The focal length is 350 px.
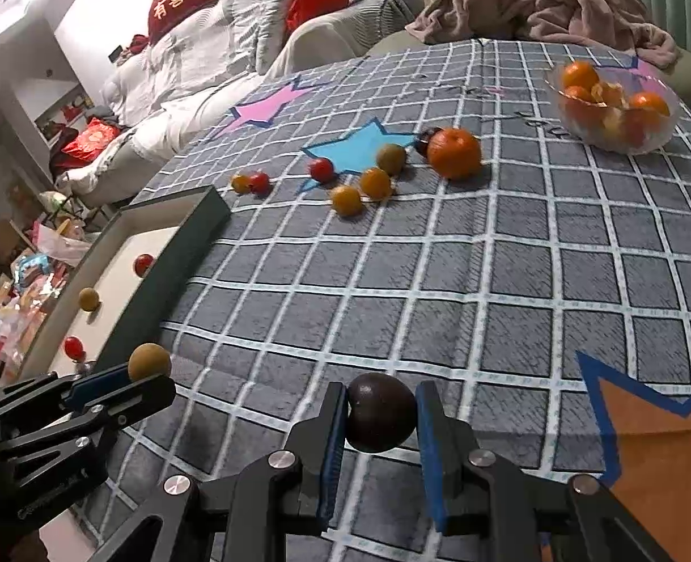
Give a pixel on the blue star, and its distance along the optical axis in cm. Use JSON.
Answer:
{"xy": [354, 148], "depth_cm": 31.4}

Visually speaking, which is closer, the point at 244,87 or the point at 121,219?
the point at 121,219

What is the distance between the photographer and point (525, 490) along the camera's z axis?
5.6 cm

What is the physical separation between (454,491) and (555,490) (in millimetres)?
24

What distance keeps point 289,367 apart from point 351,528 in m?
0.091

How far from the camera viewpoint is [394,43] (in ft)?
2.585

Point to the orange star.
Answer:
(683, 457)

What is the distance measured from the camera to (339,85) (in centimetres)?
47.8

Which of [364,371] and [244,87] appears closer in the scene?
[364,371]

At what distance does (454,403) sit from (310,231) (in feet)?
0.528

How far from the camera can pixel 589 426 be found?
11.0 centimetres

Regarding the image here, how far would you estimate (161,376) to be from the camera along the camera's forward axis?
158 millimetres

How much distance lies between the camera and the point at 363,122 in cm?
35.3

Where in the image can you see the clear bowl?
(615, 106)

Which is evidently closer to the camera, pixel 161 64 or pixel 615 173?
pixel 615 173

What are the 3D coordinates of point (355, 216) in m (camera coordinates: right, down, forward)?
(0.006, -0.046, 0.247)

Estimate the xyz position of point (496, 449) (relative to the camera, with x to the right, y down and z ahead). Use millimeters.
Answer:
(61, 68, 121)

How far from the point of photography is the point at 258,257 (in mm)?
256

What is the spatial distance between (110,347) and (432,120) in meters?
0.340

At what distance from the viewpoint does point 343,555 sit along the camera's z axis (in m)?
0.112

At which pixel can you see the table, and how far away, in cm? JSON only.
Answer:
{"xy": [501, 287], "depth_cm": 16.8}

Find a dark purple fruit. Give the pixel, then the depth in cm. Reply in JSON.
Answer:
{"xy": [381, 412], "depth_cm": 10.5}
